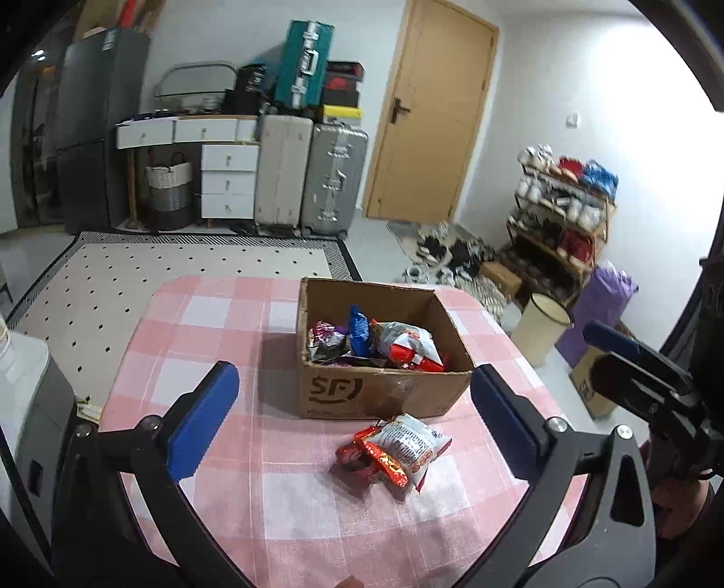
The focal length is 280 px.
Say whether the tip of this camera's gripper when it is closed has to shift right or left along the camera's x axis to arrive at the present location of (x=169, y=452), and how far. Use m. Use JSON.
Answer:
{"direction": "left", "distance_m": 0.050}

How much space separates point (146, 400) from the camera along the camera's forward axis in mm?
308

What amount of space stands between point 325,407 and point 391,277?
1.595m

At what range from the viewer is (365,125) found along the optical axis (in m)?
2.327

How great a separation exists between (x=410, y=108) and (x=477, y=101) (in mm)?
897

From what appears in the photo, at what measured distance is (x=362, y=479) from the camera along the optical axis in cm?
29.7

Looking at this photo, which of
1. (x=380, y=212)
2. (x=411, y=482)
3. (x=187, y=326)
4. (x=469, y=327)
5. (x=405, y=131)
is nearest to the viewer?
(x=411, y=482)

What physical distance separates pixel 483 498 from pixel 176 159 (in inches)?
96.34

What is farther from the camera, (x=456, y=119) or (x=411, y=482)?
(x=456, y=119)

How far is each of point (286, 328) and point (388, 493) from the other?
1.126ft

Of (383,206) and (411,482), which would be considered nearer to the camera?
(411,482)

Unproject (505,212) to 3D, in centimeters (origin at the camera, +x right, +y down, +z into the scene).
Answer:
(151.8, -72.6, 242.6)

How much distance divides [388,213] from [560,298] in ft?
6.330

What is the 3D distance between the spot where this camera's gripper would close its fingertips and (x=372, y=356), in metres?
0.268

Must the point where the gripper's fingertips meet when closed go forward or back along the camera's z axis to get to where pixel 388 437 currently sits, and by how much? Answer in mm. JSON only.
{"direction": "forward", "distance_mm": 184}

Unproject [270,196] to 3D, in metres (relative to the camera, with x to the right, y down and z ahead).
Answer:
(-0.596, -0.652, 1.918)

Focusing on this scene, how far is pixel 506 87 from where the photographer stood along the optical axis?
2.172 meters

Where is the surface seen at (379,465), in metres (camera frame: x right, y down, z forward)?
(0.030, 0.200, 0.266)

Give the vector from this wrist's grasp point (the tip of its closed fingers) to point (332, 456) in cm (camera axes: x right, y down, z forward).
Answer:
(-2.7, 19.3, 19.5)

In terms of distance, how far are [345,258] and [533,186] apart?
60.69 inches

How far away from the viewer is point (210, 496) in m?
0.231

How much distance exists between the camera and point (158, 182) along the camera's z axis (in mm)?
1542

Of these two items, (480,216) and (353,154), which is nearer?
(353,154)

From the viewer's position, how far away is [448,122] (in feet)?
8.193

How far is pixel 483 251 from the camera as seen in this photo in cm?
236.5

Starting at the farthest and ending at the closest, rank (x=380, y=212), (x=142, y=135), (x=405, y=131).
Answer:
1. (x=380, y=212)
2. (x=405, y=131)
3. (x=142, y=135)

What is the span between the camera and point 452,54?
2046 millimetres
